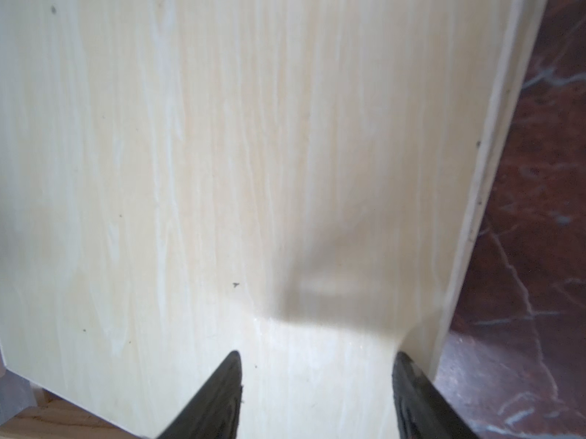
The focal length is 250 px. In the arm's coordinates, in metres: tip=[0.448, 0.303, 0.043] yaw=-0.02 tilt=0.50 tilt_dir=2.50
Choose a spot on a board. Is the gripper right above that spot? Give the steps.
Board: pixel (234, 165)
Where the gripper would land: (326, 345)
Error right in the image ≈ -0.038 m
Error up in the image ≈ 0.069 m
Image right, in the arm's axes = (cos(yaw), sin(yaw)) = (cos(-0.02), sin(-0.02)) = (1.000, -0.020)
Image up, in the arm's axes = (-sin(yaw), cos(yaw)) = (0.020, 1.000)
Move = error right × image right + error up × image up = -0.038 × (1.000, -0.020) + 0.069 × (0.020, 1.000) = (-0.037, 0.070) m
New position = tip + move = (0.448, 0.303) + (-0.037, 0.070) = (0.411, 0.373) m
Length of the move = √((-0.037)² + 0.070²) = 0.079 m
Lined up (within 0.02 m)? 0.079 ≥ 0.02, so no
